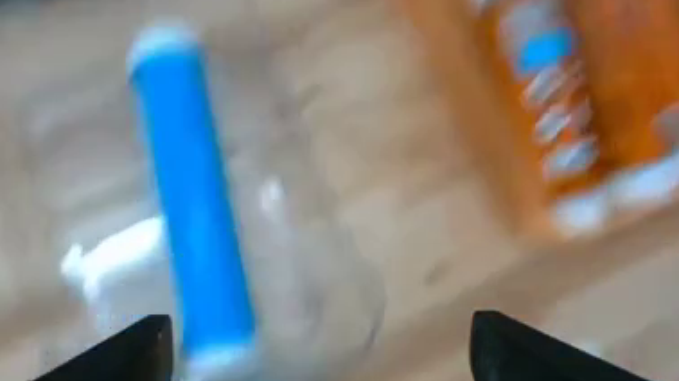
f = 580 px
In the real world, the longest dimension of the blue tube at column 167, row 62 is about 22.1 cm.
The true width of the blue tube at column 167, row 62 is 4.1 cm.
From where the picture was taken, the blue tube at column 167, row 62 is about 36.9 cm away.
